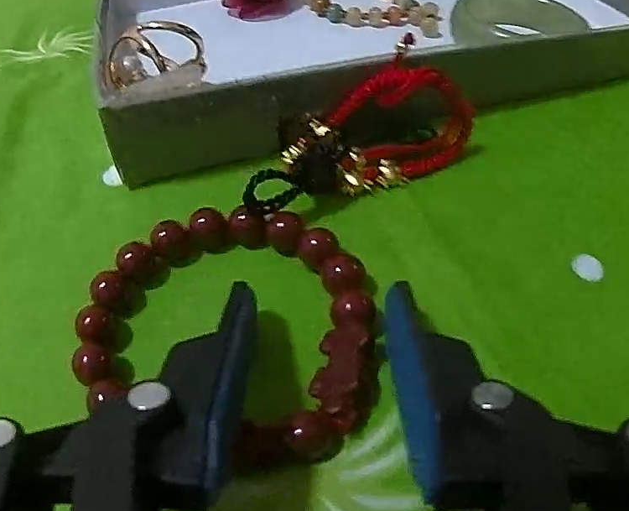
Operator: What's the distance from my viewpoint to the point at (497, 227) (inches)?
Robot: 6.2 inches.
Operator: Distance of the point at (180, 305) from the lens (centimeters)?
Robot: 13.9 centimeters.
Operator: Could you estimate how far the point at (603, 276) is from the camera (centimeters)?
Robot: 14.2 centimeters.
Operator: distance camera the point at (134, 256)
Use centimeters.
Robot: 14.1 centimeters.
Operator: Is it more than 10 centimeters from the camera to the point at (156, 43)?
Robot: Yes.
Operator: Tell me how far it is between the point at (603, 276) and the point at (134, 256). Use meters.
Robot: 0.139 meters.
